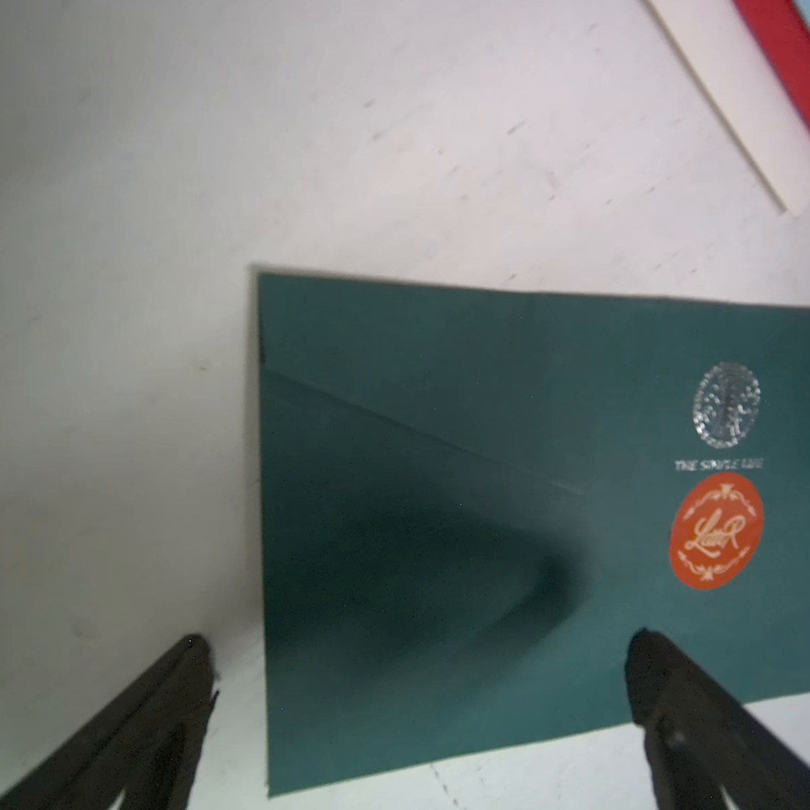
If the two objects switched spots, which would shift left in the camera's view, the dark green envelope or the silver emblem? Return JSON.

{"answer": "the silver emblem"}

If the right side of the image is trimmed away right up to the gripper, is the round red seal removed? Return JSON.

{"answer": "yes"}

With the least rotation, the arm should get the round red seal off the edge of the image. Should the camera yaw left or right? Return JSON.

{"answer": "left"}

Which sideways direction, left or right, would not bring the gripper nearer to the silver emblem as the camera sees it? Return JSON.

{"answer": "left"}

